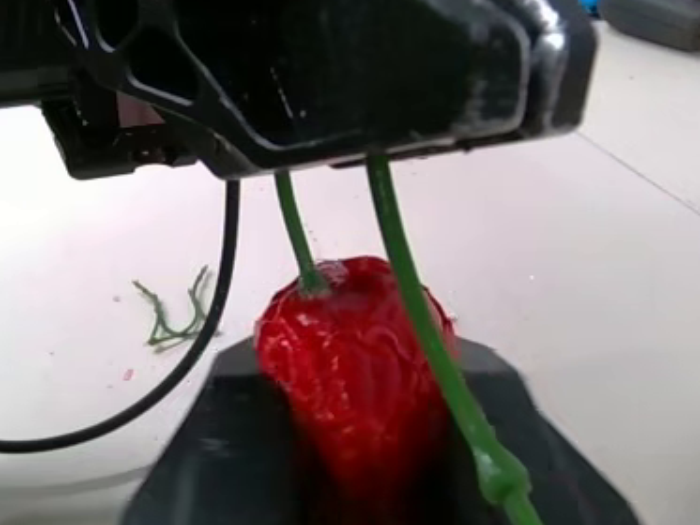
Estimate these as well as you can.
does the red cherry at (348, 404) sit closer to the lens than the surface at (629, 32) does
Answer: Yep
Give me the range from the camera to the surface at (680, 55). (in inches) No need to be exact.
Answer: 21 inches
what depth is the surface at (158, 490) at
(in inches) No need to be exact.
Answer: 2 inches
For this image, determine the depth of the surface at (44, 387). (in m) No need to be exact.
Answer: 0.34 metres
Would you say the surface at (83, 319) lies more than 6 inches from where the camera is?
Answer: Yep
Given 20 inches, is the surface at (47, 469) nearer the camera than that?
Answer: Yep
